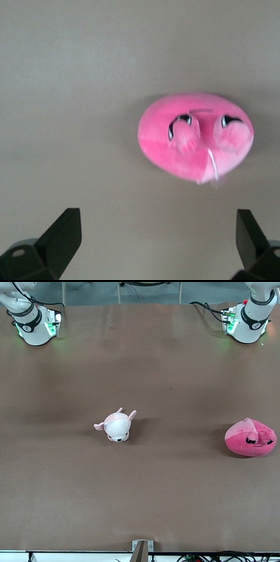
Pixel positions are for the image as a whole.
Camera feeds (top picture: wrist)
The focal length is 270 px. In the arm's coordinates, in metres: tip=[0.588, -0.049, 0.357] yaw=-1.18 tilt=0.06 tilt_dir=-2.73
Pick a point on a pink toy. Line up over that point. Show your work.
Pink toy: at (195, 138)
Going straight down, the gripper lands at: (167, 146)
Gap right in the picture ~ 0.037 m
Gap up in the picture ~ 0.018 m
Picture right, in the arm's axes = (cos(yaw), sin(yaw)) = (cos(-1.18), sin(-1.18)) = (0.381, -0.925)
Picture up, in the arm's axes = (-sin(yaw), cos(yaw)) = (0.925, 0.381)
Move = gap right * picture right + gap up * picture up = 0.037 * (0.381, -0.925) + 0.018 * (0.925, 0.381) = (0.031, -0.027) m
New position = tip + move = (0.588, -0.049) + (0.031, -0.027) = (0.619, -0.076) m
Distance to move = sqrt(0.031**2 + (-0.027)**2) = 0.041 m
Lined up already (within 0.02 m)? 0.041 >= 0.02, so no
